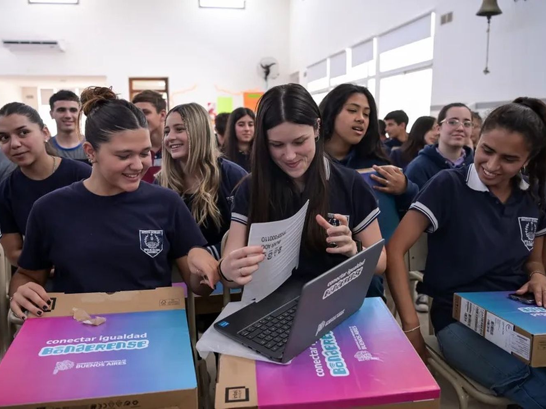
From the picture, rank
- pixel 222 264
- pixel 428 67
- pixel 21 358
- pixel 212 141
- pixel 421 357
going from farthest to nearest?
pixel 428 67
pixel 212 141
pixel 421 357
pixel 222 264
pixel 21 358

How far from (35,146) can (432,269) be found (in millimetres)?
1688

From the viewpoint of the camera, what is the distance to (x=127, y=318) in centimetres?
99

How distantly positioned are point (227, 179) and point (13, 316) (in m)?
1.00

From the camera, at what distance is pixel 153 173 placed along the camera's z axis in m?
2.33

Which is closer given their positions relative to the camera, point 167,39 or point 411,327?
point 411,327

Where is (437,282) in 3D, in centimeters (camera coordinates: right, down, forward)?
(56, 26, 146)

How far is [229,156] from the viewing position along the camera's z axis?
366cm

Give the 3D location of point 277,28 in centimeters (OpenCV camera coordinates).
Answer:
(11, -417, 1027)

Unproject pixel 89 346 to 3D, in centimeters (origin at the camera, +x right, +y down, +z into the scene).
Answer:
(-37, 28, 86)

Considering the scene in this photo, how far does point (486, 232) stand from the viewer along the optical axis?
141 centimetres

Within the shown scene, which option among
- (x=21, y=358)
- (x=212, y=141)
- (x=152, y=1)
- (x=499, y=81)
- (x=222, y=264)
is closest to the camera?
(x=21, y=358)

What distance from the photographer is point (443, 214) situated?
1.43 metres

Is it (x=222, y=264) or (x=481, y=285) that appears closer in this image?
(x=222, y=264)

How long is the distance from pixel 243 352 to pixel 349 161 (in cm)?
122

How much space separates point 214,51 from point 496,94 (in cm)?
743

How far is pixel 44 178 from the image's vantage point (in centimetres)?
187

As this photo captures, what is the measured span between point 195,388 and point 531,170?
135 cm

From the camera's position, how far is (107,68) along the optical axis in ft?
31.2

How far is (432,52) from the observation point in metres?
4.80

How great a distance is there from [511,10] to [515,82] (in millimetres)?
581

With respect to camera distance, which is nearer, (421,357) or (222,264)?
(222,264)

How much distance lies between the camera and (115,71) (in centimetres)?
954
